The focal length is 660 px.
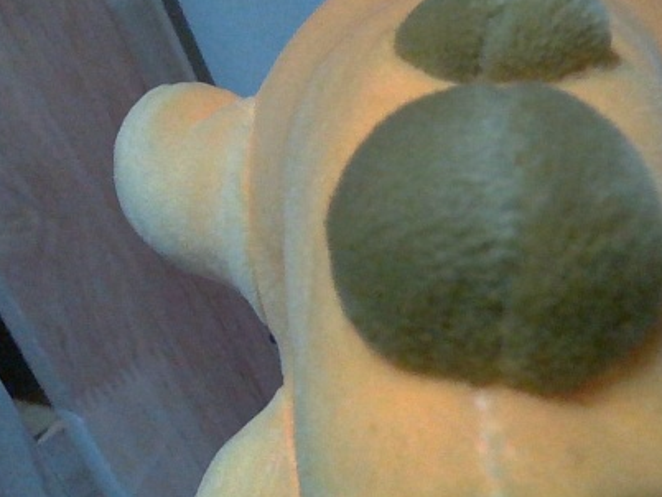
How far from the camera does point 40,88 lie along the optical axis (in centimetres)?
19.7

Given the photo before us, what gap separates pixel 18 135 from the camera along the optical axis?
0.634 feet

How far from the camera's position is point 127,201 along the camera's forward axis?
153mm

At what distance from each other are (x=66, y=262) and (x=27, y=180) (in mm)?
26

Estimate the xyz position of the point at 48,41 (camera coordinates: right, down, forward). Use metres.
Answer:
(-0.083, -0.061, 0.199)

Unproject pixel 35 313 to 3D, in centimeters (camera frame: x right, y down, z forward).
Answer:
(-8.2, 1.8, 19.4)

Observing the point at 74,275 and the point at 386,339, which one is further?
the point at 74,275

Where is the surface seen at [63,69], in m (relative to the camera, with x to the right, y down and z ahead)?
(-0.079, -0.053, 0.201)

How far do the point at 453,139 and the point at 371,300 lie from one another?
0.015m

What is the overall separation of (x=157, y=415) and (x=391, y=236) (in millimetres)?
176

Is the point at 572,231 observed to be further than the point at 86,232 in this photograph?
No

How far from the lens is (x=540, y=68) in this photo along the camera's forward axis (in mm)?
60

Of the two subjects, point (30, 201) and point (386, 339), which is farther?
point (30, 201)

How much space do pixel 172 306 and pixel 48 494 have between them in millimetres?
271

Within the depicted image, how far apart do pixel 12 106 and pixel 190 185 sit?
86 millimetres

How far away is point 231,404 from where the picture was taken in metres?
0.227

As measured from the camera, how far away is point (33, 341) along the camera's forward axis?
0.194 m

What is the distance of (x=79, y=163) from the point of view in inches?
7.96

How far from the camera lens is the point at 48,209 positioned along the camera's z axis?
19.7 cm

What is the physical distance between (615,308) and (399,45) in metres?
0.035

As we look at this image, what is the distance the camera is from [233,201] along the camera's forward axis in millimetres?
127
